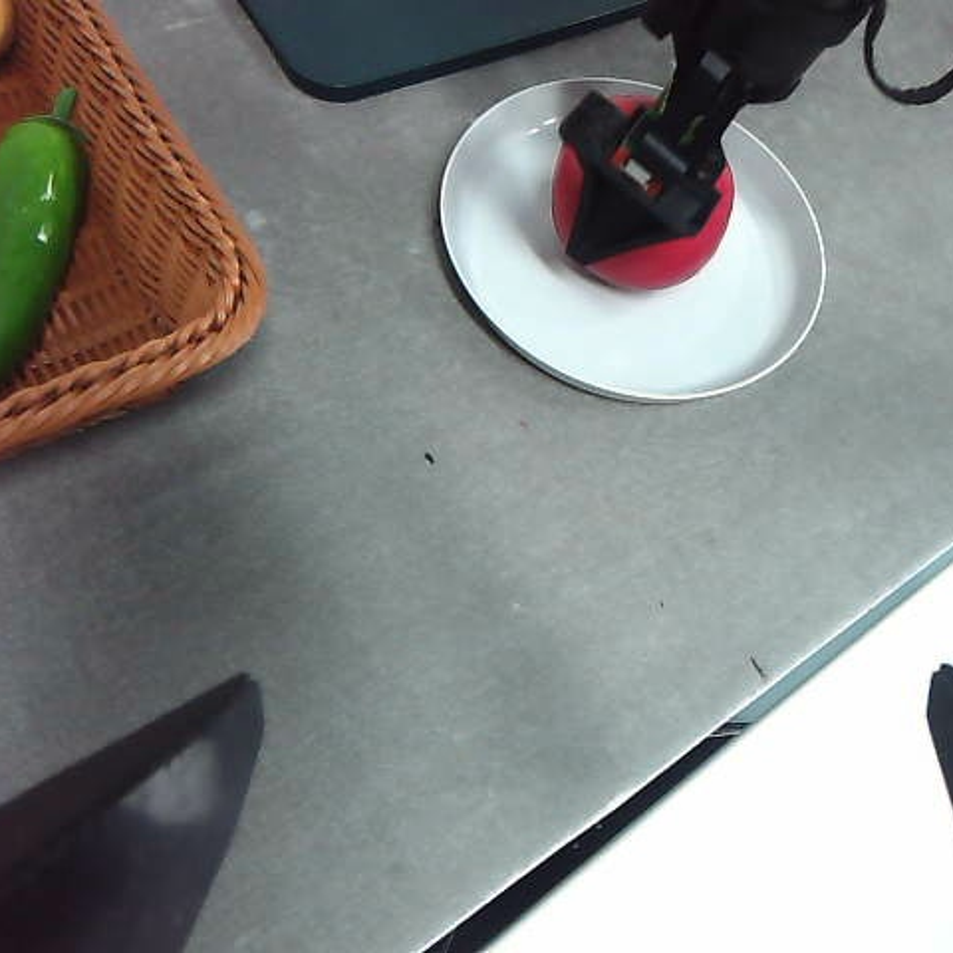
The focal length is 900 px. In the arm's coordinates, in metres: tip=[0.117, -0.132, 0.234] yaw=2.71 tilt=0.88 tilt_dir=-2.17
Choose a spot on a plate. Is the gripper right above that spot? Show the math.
Plate: pixel (624, 336)
Going straight down, the gripper lands at: (477, 869)
Error right in the image ≈ 0.052 m
Error up in the image ≈ 0.223 m
Image right, in the arm's axes = (cos(yaw), sin(yaw)) = (cos(2.71), sin(2.71)) = (-0.908, 0.418)
Image up, in the arm's axes = (-sin(yaw), cos(yaw)) = (-0.418, -0.908)
Move = error right × image right + error up × image up = 0.052 × (-0.908, 0.418) + 0.223 × (-0.418, -0.908) = (-0.140, -0.181) m
Target = tip + move = (0.117, -0.132) + (-0.140, -0.181) = (-0.023, -0.313) m
Length of the move = √((-0.140)² + (-0.181)²) = 0.229 m
Lined up (within 0.02 m)? 0.229 ≥ 0.02, so no
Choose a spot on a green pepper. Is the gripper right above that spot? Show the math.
Green pepper: pixel (20, 239)
Going straight down, the gripper lands at: (477, 869)
Error right in the image ≈ -0.181 m
Error up in the image ≈ 0.204 m
Image right, in the arm's axes = (cos(yaw), sin(yaw)) = (cos(2.71), sin(2.71)) = (-0.908, 0.418)
Image up, in the arm's axes = (-sin(yaw), cos(yaw)) = (-0.418, -0.908)
Move = error right × image right + error up × image up = -0.181 × (-0.908, 0.418) + 0.204 × (-0.418, -0.908) = (0.079, -0.261) m
Target = tip + move = (0.117, -0.132) + (0.079, -0.261) = (0.196, -0.393) m
Length of the move = √(0.079² + (-0.261)²) = 0.273 m
Lined up (within 0.02 m)? 0.273 ≥ 0.02, so no
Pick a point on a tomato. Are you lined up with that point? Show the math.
Tomato: pixel (693, 243)
Going straight down, the gripper lands at: (477, 869)
Error right in the image ≈ 0.074 m
Error up in the image ≈ 0.243 m
Image right, in the arm's axes = (cos(yaw), sin(yaw)) = (cos(2.71), sin(2.71)) = (-0.908, 0.418)
Image up, in the arm's axes = (-sin(yaw), cos(yaw)) = (-0.418, -0.908)
Move = error right × image right + error up × image up = 0.074 × (-0.908, 0.418) + 0.243 × (-0.418, -0.908) = (-0.169, -0.190) m
Target = tip + move = (0.117, -0.132) + (-0.169, -0.190) = (-0.052, -0.322) m
Length of the move = √((-0.169)² + (-0.190)²) = 0.254 m
Lined up (within 0.02 m)? 0.254 ≥ 0.02, so no
